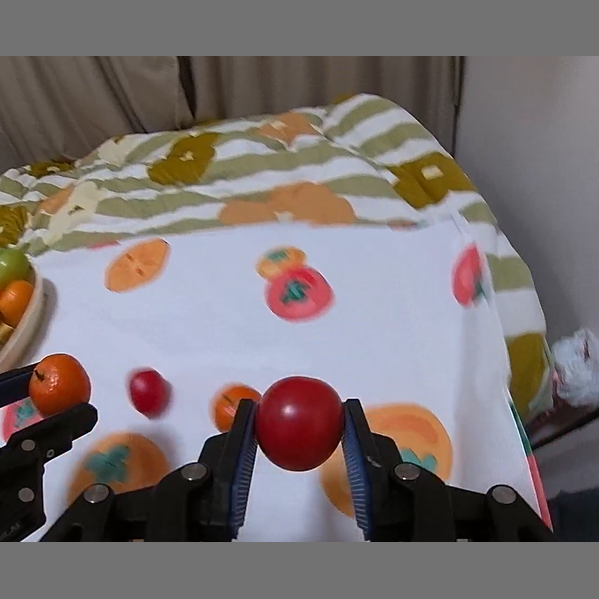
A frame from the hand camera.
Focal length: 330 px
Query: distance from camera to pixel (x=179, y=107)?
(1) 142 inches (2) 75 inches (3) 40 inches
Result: 3
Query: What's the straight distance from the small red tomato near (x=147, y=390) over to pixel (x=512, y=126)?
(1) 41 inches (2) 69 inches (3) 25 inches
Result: 1
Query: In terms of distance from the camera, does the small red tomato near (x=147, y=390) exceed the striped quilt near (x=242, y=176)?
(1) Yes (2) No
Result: 2
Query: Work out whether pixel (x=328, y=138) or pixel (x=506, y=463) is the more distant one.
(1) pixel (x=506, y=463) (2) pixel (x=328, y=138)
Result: 2
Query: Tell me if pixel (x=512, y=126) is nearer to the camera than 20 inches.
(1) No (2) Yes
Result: 1
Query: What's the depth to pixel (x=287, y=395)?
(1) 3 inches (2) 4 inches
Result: 2
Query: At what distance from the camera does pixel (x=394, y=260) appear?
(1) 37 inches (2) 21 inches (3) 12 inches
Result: 3
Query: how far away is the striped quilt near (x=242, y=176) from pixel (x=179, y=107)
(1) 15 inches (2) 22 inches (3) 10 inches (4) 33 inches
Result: 2
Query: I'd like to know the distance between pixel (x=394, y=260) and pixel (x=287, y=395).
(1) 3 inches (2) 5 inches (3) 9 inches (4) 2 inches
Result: 3
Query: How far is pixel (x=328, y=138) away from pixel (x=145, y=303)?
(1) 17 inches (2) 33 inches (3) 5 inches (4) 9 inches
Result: 2
